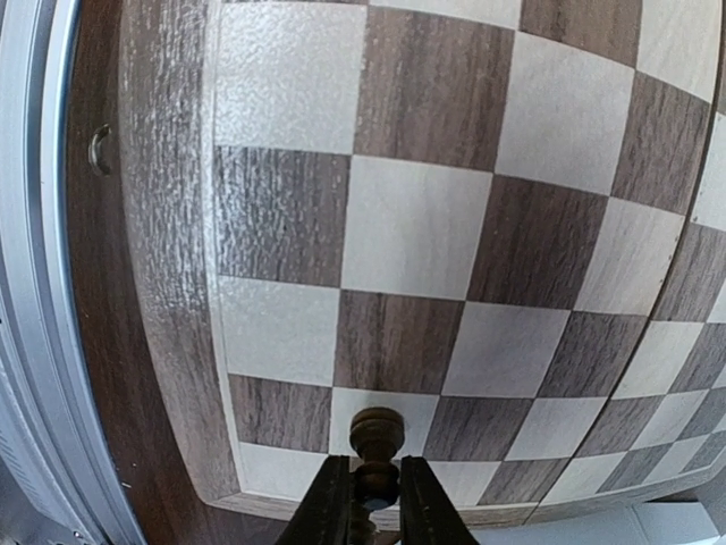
**Which is closer: pixel 176,399, pixel 627,195?**
pixel 627,195

**depth from camera for pixel 656,144
Measure in mm.**
70

**Could you tell me how far apart pixel 402,201 and pixel 290,50 really are, in mm?**
38

**Estimate the camera's range to pixel 402,201. Measure in mm.**
79

